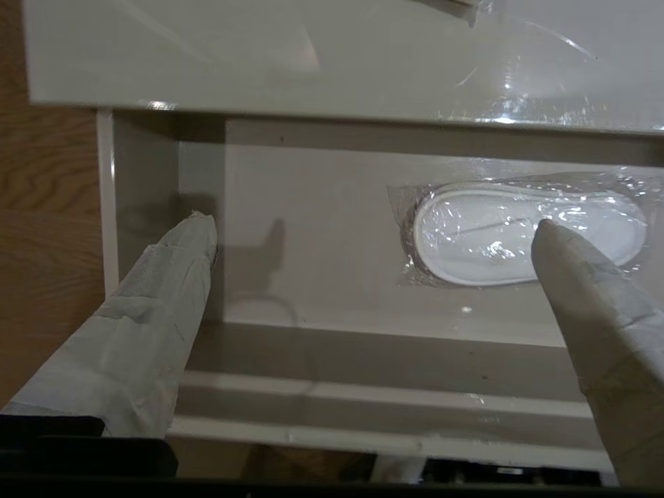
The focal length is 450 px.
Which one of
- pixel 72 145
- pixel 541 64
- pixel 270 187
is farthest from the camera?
pixel 72 145

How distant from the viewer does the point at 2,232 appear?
1.058 meters

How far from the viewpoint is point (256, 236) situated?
1.924 feet

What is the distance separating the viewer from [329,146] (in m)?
0.564

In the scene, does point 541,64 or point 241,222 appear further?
point 241,222

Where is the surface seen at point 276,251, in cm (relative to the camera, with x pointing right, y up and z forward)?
(-7.3, -0.4, 58.7)

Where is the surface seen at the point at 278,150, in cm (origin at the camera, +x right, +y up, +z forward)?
(-6.8, 12.4, 56.8)

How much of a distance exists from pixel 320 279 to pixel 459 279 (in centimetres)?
17.5

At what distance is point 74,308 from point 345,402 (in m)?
0.902

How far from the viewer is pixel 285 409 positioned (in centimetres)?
41.0

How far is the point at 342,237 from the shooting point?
22.68 inches

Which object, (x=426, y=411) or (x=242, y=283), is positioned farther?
(x=242, y=283)

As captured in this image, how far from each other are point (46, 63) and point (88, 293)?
763 millimetres

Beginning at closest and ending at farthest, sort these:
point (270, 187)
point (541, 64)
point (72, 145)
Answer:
1. point (541, 64)
2. point (270, 187)
3. point (72, 145)

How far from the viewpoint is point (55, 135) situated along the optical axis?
100.7 cm

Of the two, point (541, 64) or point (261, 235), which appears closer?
point (541, 64)

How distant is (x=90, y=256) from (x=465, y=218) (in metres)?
0.897

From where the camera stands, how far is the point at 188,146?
0.574m

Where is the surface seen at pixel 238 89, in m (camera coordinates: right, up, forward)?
(-0.089, 0.151, 0.427)

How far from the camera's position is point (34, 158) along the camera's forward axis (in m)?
1.021

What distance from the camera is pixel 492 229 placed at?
52.3 centimetres

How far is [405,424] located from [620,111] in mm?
354

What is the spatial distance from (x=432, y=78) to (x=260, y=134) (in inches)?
9.28
